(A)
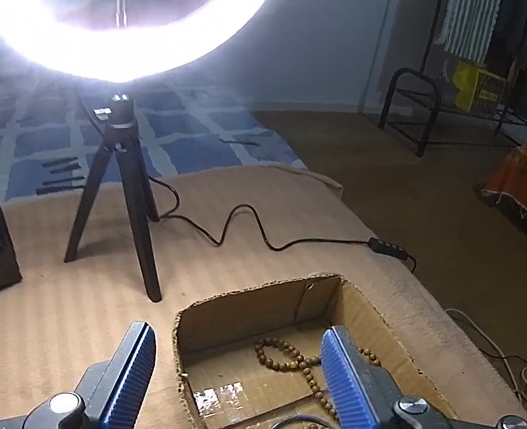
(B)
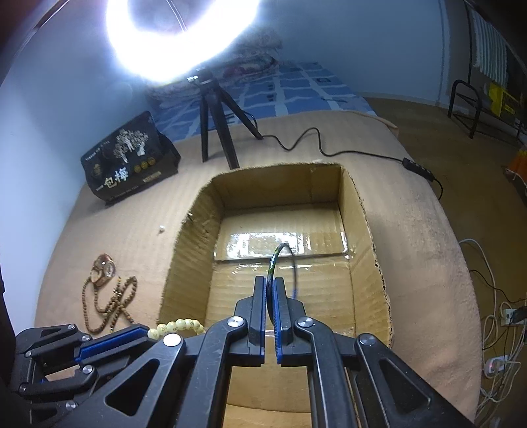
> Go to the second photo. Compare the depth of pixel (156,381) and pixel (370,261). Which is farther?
Pixel (370,261)
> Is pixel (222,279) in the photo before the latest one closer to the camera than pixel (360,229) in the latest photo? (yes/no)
No
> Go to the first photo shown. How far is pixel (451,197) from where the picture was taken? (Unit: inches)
Around 57.1 in
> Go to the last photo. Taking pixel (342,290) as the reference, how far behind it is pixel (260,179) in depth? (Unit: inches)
Around 2.1 in
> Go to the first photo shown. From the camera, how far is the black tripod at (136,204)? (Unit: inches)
Around 13.4 in
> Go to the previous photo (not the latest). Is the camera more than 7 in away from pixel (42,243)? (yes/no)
Yes
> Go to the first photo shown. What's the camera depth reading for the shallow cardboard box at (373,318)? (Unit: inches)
Around 12.3 in
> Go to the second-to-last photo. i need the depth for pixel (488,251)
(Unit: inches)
Around 46.0 in
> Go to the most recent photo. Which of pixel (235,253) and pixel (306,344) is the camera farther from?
Pixel (235,253)
